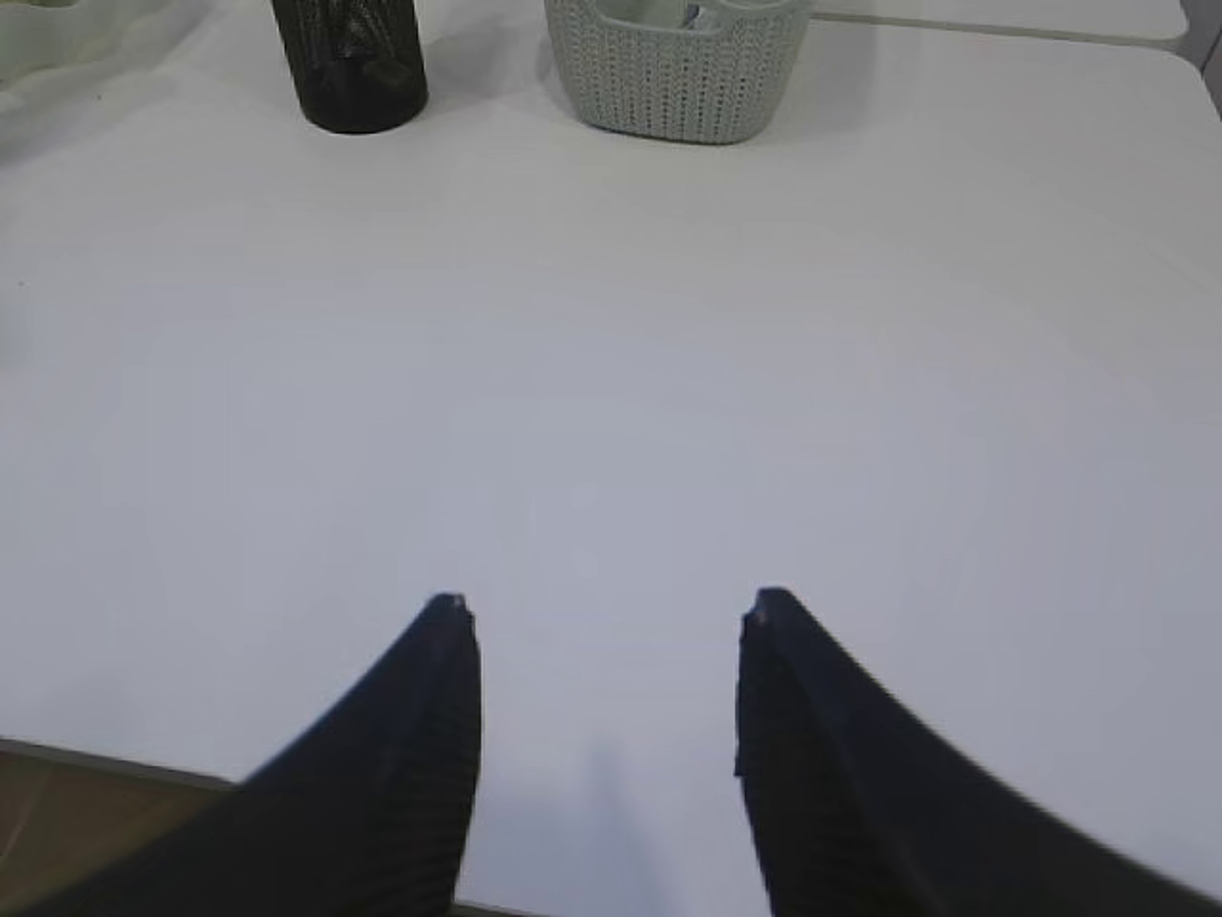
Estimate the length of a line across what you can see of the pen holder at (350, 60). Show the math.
Physical span ≈ 7.9 cm
Edge pixels: (291, 67), (424, 67)
Span in the image = 424 - 291 = 133 px
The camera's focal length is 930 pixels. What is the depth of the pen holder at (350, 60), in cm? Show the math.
Distance from the camera = focal length × physical span / span in the image = 930 × 7.9 / 133 = 55.2 cm
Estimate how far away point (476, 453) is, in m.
0.417
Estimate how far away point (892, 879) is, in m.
0.063
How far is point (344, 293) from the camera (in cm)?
48.3
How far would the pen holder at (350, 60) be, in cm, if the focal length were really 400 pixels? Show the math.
Distance from the camera = focal length × physical span / span in the image = 400 × 7.9 / 133 = 23.8 cm
